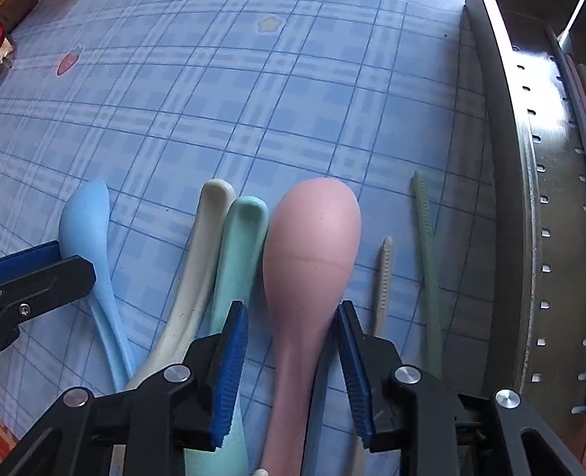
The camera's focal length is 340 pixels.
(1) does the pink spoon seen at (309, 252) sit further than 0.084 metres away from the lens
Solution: Yes
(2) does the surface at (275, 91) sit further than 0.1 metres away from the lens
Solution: Yes
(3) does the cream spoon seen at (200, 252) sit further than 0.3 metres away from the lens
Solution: No
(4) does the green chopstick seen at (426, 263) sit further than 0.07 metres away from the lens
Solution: Yes
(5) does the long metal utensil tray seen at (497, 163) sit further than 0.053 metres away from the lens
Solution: Yes
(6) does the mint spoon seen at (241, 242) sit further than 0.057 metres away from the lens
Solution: Yes
